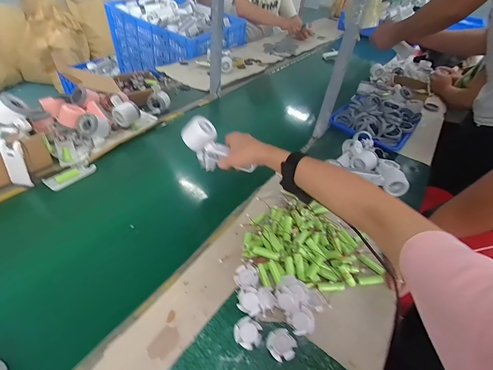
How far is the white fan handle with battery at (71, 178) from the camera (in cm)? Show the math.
Edges: (47, 186), (96, 166)
Real size ~ 12.3 cm
Size in pixels = sqrt((96 - 47)**2 + (186 - 166)**2) = 53 px
Focal length ~ 270 px
Distance from the camera = focal length * real size / size in pixels = 270 * 12.3 / 53 = 62.7 cm
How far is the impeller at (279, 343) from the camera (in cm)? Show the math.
Edges: (281, 328), (281, 362)
Real size ~ 5.2 cm
Size in pixels = 362 - 328 = 34 px
Distance from the camera = focal length * real size / size in pixels = 270 * 5.2 / 34 = 41.3 cm
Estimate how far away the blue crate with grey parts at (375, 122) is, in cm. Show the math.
Edges: (342, 106), (411, 135)
Real size ~ 25.8 cm
Size in pixels = sqrt((411 - 342)**2 + (135 - 106)**2) = 75 px
Distance from the camera = focal length * real size / size in pixels = 270 * 25.8 / 75 = 92.9 cm
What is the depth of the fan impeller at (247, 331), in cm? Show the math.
Edges: (248, 316), (248, 350)
Real size ~ 5.2 cm
Size in pixels = 350 - 316 = 34 px
Distance from the camera = focal length * real size / size in pixels = 270 * 5.2 / 34 = 41.3 cm
